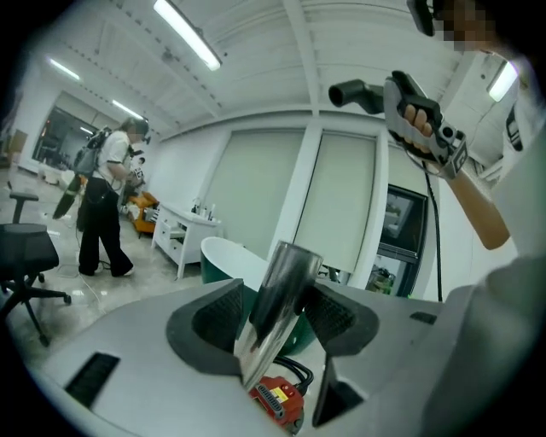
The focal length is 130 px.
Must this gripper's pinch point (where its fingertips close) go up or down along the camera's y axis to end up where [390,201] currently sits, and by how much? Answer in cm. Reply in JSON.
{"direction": "up", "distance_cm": 25.0}

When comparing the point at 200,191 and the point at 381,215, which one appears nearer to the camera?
the point at 381,215

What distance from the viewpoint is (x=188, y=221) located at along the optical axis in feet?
4.481

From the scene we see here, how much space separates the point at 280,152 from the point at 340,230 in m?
1.448

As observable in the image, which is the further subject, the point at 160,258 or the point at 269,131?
the point at 269,131

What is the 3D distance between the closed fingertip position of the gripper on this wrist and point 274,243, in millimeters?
1406

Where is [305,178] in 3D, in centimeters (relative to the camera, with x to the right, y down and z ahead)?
(37.1, -45.5, 150.5)

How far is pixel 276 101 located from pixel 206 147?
166.7 cm

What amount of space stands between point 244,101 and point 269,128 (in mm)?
706

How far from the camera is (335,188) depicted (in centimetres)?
152.1

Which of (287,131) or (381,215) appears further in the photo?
(287,131)

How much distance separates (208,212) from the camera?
185.1cm

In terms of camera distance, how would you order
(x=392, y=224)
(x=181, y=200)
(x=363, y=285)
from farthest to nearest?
(x=181, y=200) → (x=392, y=224) → (x=363, y=285)

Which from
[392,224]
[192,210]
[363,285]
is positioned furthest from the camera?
[192,210]

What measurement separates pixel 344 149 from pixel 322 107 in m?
0.679

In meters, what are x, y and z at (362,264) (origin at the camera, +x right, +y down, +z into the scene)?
(0.902, 0.498, 1.146)

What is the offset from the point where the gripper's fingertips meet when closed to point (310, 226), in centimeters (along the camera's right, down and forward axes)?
(43.1, 7.3, 143.5)

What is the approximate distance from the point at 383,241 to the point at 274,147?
2.067 m

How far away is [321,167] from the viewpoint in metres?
1.627

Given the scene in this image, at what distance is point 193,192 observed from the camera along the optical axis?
7.063 ft

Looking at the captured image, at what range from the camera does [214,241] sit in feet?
4.044

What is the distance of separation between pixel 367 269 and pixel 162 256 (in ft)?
8.792

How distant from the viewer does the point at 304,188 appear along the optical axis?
1491mm

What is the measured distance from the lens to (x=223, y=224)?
1.978m

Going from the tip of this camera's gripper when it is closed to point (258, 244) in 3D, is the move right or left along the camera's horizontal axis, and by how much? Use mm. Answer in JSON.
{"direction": "left", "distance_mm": 230}

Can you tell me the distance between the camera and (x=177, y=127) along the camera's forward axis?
2.861m

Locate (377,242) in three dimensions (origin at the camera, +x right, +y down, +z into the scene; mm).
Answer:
(1036, 269, 1092)
